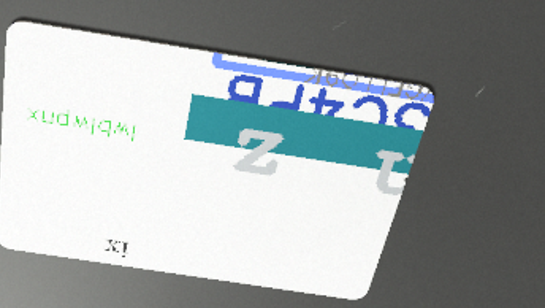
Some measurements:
### Estimate the distance from the camera to the card at [201, 161]. Give it in cm.
15.7 centimeters.

### Tell me how far into the scene the surface at [352, 59] sits, measured from the camera. Give it in cm.
15.0 centimeters.

### What's the distance between the card at [201, 161] and the surface at [352, 59]? Give it in cm.
3.7 centimeters.

### What's the distance between the surface at [488, 140] and the surface at [411, 137]? Give it in cm.
1.6 centimeters.

### How far off is the surface at [75, 143] from whoever took this picture? Give it in cm.
15.3 centimeters.

### So how far away from us is the surface at [488, 140] in this picture? Give it in cm.
16.1 centimeters.

### Tell me the distance from the camera to the surface at [411, 137]. Give it in cm.
15.9 centimeters.

### distance camera the surface at [323, 142]
Give it in cm.
15.7 centimeters.

